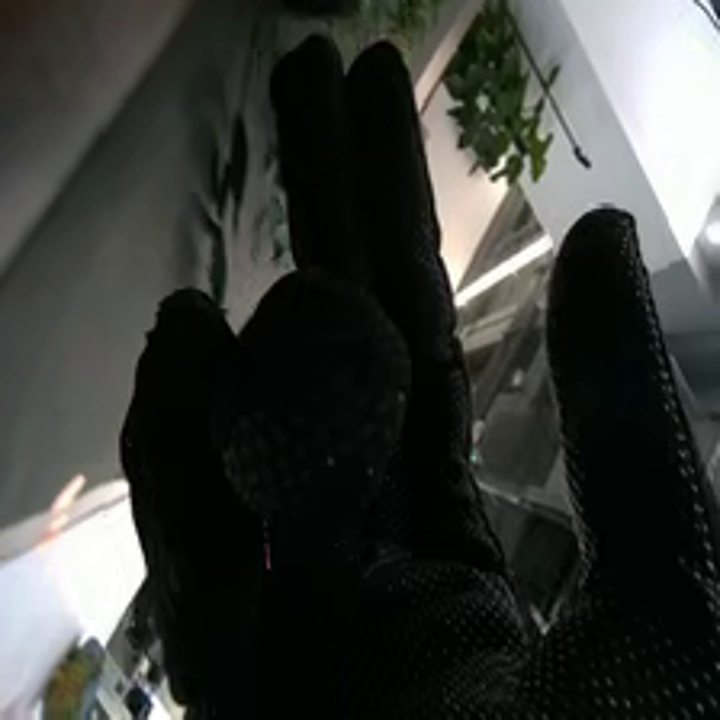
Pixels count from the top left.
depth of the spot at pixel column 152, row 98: 8.7 cm
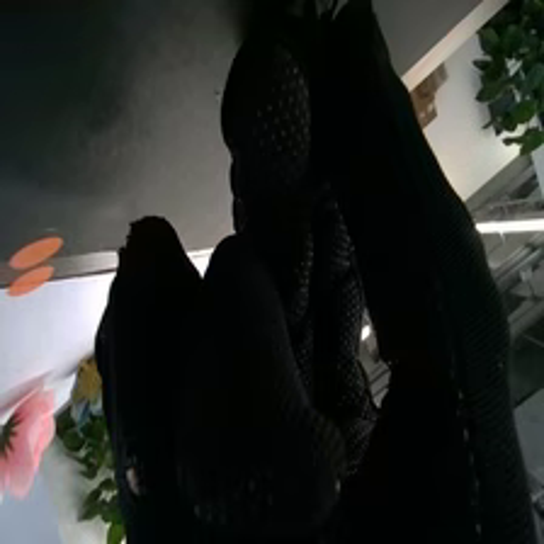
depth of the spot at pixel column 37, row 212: 8.5 cm
